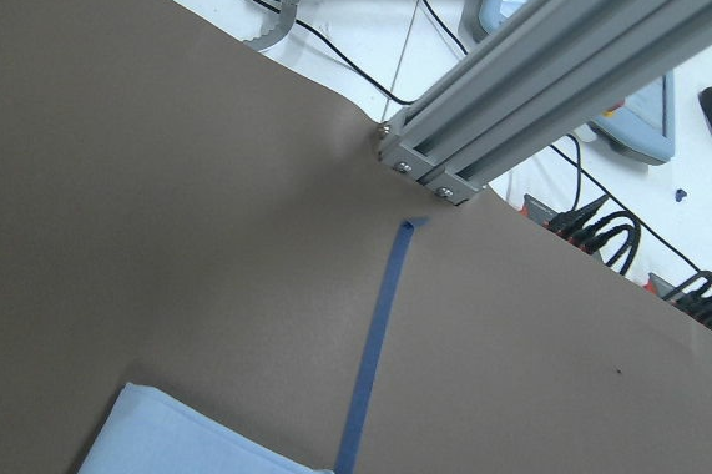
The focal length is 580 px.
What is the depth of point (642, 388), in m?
0.40
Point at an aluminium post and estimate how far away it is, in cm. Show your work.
Position in the image: (538, 65)
Edge pixels: (525, 5), (595, 115)
Size in the image = √((595 - 525)² + (115 - 5)²) = 130 px
Actual size ≈ 6.5 cm
Distance from the camera = focal length · actual size / size in the image = 580 · 6.5 / 130 = 29.0 cm
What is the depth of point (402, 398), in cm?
30.5
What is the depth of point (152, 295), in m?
0.27
